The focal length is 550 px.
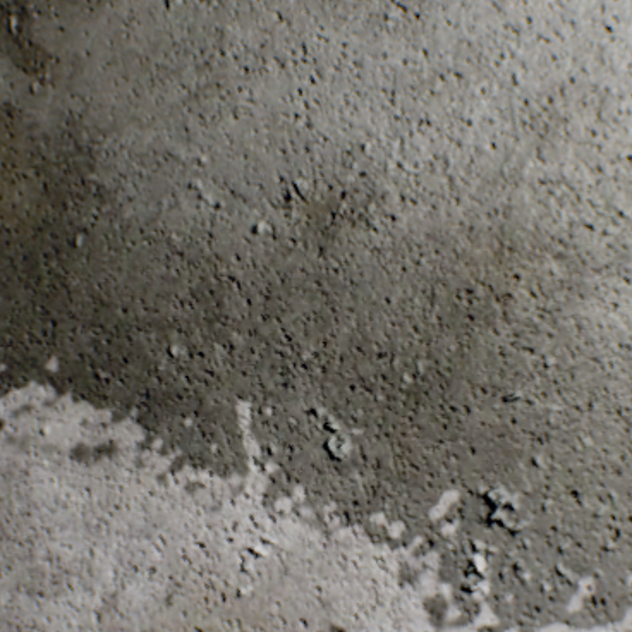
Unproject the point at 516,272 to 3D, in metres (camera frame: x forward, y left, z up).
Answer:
(0.68, -0.24, 0.05)

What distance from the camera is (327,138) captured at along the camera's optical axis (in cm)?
72

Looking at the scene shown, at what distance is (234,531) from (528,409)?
0.38 m

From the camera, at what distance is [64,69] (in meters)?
0.75

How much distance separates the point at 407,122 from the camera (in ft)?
2.34

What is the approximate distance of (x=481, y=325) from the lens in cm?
67

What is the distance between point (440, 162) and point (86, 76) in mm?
454

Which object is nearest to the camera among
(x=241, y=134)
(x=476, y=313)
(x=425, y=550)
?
(x=425, y=550)

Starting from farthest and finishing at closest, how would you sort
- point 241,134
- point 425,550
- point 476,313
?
point 241,134
point 476,313
point 425,550

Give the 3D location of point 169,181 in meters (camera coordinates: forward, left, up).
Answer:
(0.71, 0.18, 0.16)

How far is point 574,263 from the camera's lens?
0.67 metres

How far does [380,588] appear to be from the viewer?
0.61m

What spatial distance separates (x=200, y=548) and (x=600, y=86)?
73 centimetres

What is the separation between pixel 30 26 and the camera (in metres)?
0.76

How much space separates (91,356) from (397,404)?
381mm

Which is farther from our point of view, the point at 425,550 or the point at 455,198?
the point at 455,198

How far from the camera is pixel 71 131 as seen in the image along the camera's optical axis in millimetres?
732

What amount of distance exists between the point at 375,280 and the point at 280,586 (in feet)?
1.26

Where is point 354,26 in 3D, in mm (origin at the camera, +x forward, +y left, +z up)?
(731, -47, 341)

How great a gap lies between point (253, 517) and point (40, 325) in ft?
1.17

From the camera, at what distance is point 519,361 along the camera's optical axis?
0.66 meters

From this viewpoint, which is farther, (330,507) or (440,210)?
(440,210)
